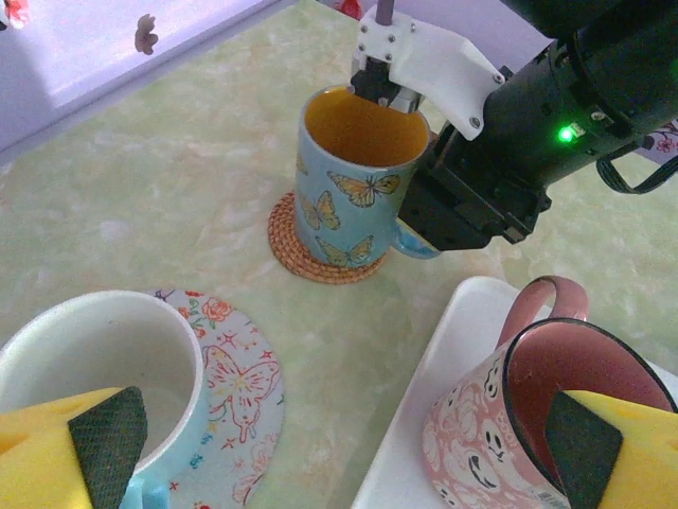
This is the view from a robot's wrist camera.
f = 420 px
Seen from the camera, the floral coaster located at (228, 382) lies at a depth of 28 cm.
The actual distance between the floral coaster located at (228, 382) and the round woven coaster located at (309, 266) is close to 11 cm.
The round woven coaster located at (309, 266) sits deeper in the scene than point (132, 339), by 12 cm.
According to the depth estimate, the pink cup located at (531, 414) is 27 cm from the camera.
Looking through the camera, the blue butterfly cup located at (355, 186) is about 26 cm away.
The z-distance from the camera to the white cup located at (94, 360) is 22 cm.
